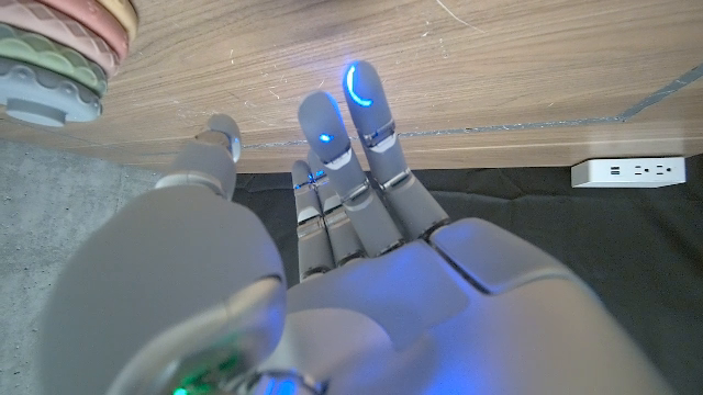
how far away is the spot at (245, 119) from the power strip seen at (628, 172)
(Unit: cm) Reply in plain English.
The segment joining the power strip seen at (628, 172) and the spot at (245, 119) has a length of 71.3 cm.

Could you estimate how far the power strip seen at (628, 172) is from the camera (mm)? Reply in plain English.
The power strip seen at (628, 172) appears at a camera distance of 471 mm.

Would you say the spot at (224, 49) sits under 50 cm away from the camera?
Yes.

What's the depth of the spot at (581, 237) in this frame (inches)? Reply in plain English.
The camera is separated from the spot at (581, 237) by 21.0 in.

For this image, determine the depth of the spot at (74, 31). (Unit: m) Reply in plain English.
The spot at (74, 31) sits 0.159 m from the camera.

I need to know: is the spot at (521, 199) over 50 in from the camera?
No.

